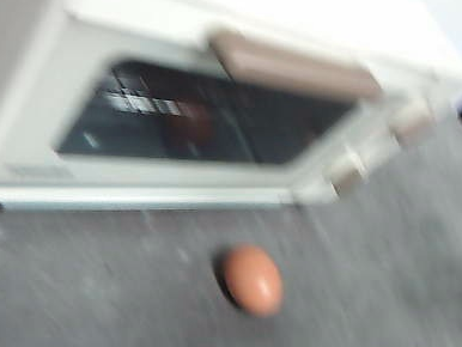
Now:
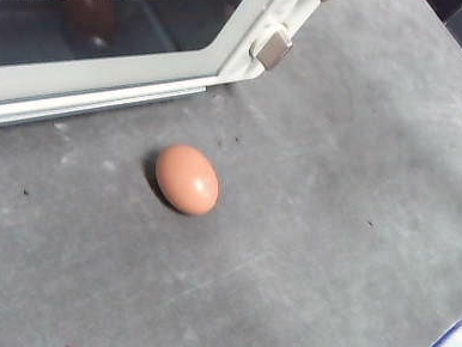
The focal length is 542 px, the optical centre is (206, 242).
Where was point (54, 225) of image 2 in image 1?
[126, 302]
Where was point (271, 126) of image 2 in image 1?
[330, 242]
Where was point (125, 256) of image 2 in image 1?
[184, 342]
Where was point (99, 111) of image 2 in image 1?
[179, 207]
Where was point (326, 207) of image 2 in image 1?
[376, 327]
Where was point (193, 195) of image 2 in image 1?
[256, 293]
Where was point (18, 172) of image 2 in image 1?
[103, 250]
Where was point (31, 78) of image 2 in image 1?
[133, 170]
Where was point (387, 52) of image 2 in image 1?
[443, 190]
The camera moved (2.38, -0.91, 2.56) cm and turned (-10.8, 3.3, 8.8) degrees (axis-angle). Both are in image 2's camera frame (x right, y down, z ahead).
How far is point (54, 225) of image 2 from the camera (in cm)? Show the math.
Match in image 1: (126, 302)
Lens distortion: small
Corrected for the turn = (126, 302) rotated by (10.8, -3.3, -8.8) degrees = (97, 214)
Shift in x = 97 − 54 = 43 px
Pixels from centre = 97 − 206 = -109 px
Depth = (focal length × move right − pixels from centre × move ahead) / shift = (542 × 2.38 − (-109) × 2.56) / 43 = (1289.96 − (-279.04)) / 43 = 1569 / 43 = 36.5 cm
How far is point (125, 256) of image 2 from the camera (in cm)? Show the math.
Match in image 1: (184, 342)
Lens distortion: small
Corrected for the turn = (184, 342) rotated by (10.8, -3.3, -8.8) degrees = (161, 244)
Shift in x = 161 − 125 = 36 px
Pixels from centre = 161 − 206 = -45 px
Depth = (focal length × move right − pixels from centre × move ahead) / shift = (542 × 2.38 − (-45) × 2.56) / 36 = (1289.96 − (-115.2)) / 36 = 1405.16 / 36 = 39.0 cm
